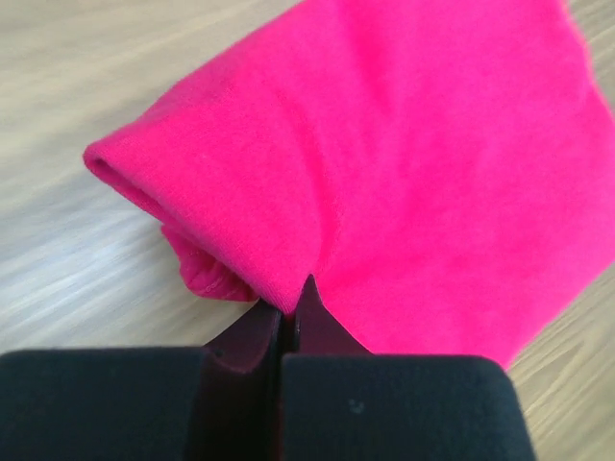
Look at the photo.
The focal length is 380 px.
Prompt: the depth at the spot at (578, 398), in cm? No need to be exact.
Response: 28

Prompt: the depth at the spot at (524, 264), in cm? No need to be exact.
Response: 22

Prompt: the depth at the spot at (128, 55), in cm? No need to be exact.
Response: 17

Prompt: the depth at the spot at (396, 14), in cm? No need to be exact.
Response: 19

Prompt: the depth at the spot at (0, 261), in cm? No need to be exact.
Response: 16

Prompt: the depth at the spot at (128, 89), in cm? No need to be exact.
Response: 17

